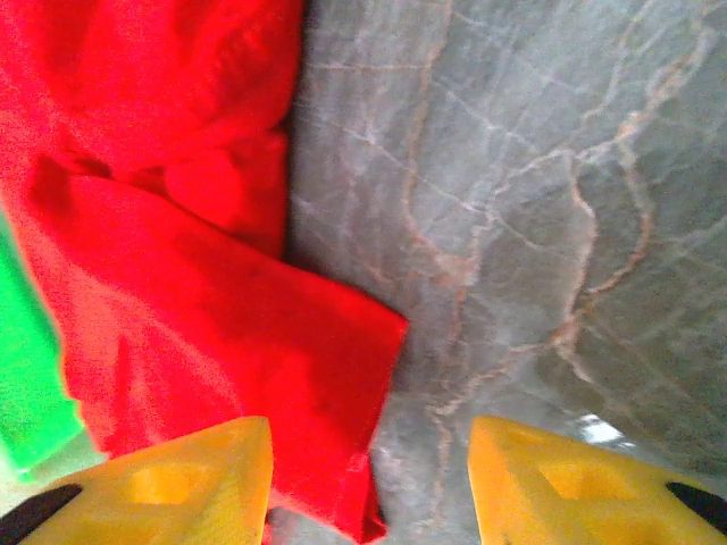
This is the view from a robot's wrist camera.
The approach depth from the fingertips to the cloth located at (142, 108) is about 4 cm.
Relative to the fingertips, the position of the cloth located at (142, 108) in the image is higher.
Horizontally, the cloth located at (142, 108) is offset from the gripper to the left.
